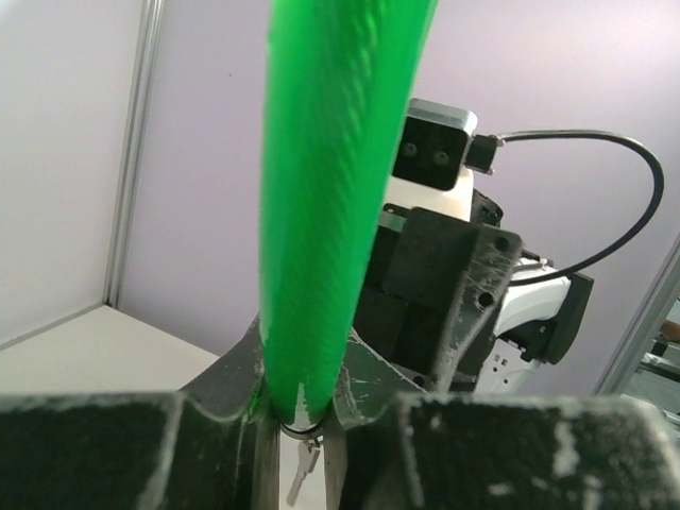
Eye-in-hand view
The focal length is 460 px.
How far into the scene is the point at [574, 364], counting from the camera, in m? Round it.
0.85 m

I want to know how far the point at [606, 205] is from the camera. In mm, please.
785 mm

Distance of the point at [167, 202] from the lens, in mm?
978 mm

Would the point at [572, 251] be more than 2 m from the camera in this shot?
no

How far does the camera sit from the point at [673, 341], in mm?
876 mm

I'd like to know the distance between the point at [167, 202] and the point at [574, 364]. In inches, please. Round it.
34 in

